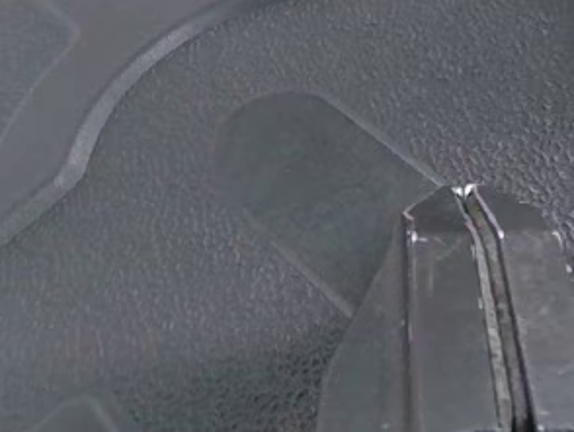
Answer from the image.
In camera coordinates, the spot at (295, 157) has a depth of 5 in.
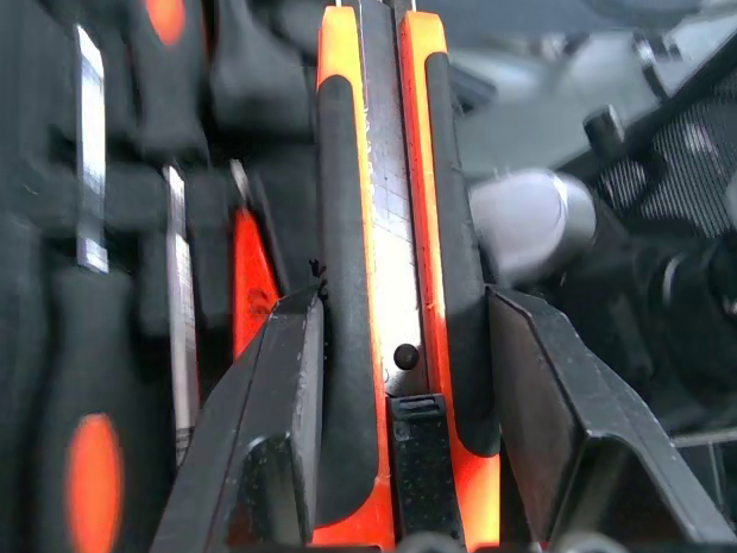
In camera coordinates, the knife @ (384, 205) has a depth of 4 in.
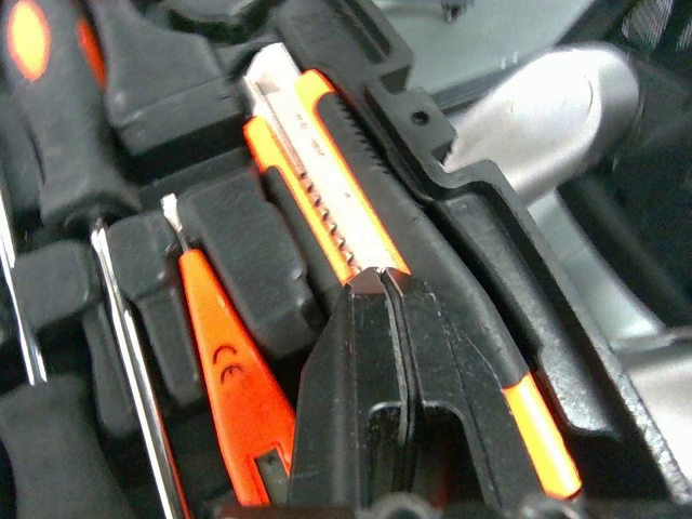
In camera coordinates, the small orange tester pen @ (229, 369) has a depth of 4 in.
